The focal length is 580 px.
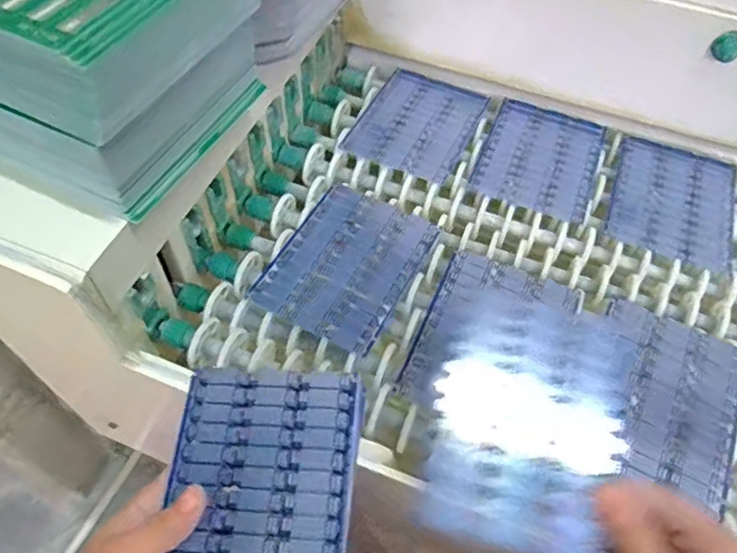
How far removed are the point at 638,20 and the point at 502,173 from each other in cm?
22.6

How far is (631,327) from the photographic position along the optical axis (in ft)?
1.500

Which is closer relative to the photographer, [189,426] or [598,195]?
[189,426]

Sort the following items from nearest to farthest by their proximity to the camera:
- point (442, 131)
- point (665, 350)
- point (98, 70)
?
point (98, 70) < point (665, 350) < point (442, 131)

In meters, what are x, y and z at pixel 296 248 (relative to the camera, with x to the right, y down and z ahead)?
(-0.060, -0.023, 0.486)

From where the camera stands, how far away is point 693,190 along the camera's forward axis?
1.791ft

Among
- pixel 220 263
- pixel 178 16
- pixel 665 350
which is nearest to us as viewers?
pixel 178 16

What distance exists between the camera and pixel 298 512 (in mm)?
330

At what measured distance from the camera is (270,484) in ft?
1.116

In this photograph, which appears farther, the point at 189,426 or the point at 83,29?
the point at 189,426

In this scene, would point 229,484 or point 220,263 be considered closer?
point 229,484

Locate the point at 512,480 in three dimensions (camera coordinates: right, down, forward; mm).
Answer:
(80, 114, 325)

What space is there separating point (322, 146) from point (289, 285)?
0.582 feet

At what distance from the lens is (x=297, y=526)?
0.327 metres

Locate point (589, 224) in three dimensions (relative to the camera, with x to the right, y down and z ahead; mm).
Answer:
(197, -46, 522)

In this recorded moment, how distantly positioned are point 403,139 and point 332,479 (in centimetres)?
34.9

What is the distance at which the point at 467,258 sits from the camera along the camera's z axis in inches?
19.40

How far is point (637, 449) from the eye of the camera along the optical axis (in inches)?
15.90

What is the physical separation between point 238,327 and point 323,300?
0.069 metres

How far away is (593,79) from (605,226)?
0.208 metres

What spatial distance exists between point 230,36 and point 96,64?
0.119 metres

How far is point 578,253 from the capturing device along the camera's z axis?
51.2cm

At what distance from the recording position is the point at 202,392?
0.369 metres
